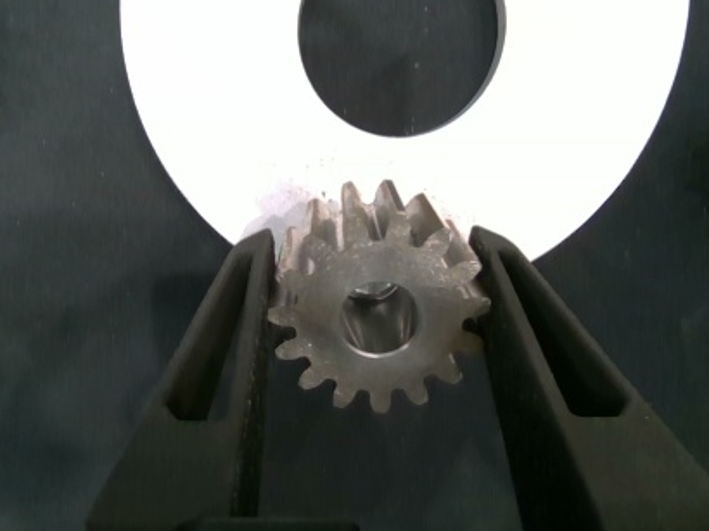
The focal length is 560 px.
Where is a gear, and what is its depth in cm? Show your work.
Position in the image: (381, 296)
Edges: (278, 279), (481, 314)
Size in pixels = √((481 − 278)² + (314 − 279)²) = 206 px
Real size ≈ 3.8 cm
Distance = focal length × real size / size in pixels = 560 × 3.8 / 206 = 10.3 cm
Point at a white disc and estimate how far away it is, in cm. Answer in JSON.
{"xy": [523, 166], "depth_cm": 14.3}
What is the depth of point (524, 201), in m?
0.146
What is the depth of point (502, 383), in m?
0.097
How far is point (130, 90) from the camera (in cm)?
14.8
